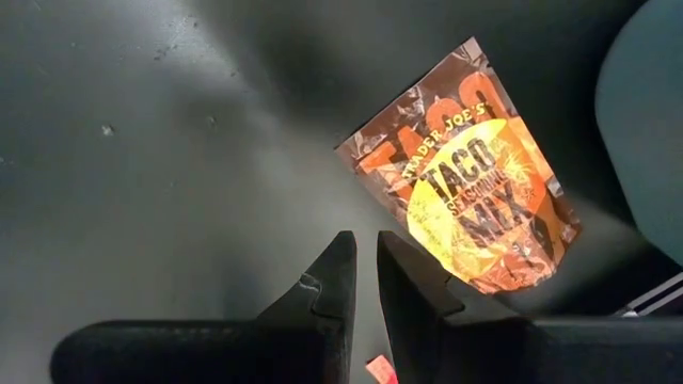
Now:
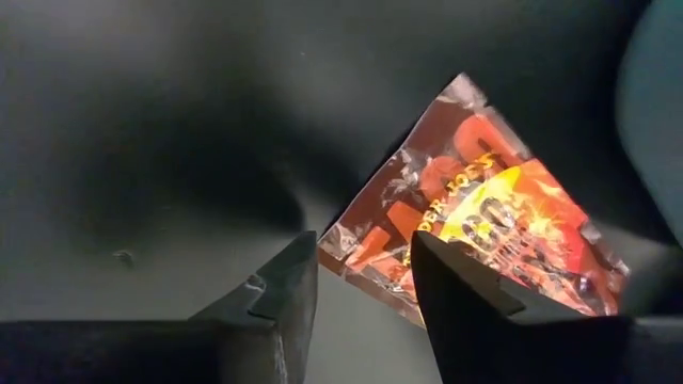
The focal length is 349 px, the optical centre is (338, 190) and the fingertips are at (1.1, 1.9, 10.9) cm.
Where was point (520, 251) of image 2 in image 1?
[493, 186]
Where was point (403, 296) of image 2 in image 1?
[396, 199]
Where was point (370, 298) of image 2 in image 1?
[373, 195]
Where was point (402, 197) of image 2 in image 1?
[411, 123]
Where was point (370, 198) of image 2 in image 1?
[387, 119]
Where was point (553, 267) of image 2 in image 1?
[516, 204]
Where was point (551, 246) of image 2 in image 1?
[518, 188]
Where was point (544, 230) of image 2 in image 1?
[516, 174]
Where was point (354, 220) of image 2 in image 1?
[372, 132]
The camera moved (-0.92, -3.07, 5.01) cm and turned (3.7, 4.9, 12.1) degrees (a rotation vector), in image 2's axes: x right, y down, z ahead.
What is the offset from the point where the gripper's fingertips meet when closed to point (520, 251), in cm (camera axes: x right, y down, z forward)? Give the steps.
Match in image 1: (493, 186)
Lens distortion: small
With the camera's turn undone = (493, 186) rotated by (-3.7, -4.9, -12.1) degrees = (457, 180)
Parallax in y = 180 - 251 = -71 px
Pixels from centre = 180 - 190 = -10 px
Depth = (focal length × move down - pixels from centre × move ahead) / parallax = (349 × (-3.07) - (-10) × 5.01) / (-71) = (-1071.43 - (-50.1)) / (-71) = -1021.33 / (-71) = 14.4 cm
Right of the camera = (x - centre x) × depth / focal length = (520 - 338) × 14.4 / 349 = 7.5 cm
Down from the camera = (y - centre y) × depth / focal length = (251 - 190) × 14.4 / 349 = 2.5 cm
From the fingertips = (right, down, depth) - fingertips = (7.5, 2.5, 14.4) - (1.1, 1.9, 10.9) = (6.4, 0.6, 3.5) cm
Would closing now pinch that exact spot? no
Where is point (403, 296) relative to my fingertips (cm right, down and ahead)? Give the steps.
Match in image 1: (396, 199)
Lens distortion: small
With the camera's turn undone = (396, 199) rotated by (-3.7, -4.9, -12.1) degrees = (369, 212)
Parallax in y = 212 - 296 = -84 px
Pixels from centre = 212 - 190 = 22 px
Depth = (focal length × move down - pixels from centre × move ahead) / parallax = (349 × (-3.07) - 22 × 5.01) / (-84) = (-1071.43 - 110.22) / (-84) = -1181.65 / (-84) = 14.1 cm
Right of the camera = (x - centre x) × depth / focal length = (403 - 338) × 14.1 / 349 = 2.6 cm
Down from the camera = (y - centre y) × depth / focal length = (296 - 190) × 14.1 / 349 = 4.3 cm
From the fingertips = (right, down, depth) - fingertips = (2.6, 4.3, 14.1) - (1.1, 1.9, 10.9) = (1.5, 2.4, 3.2) cm
Would closing now pinch that exact spot? no
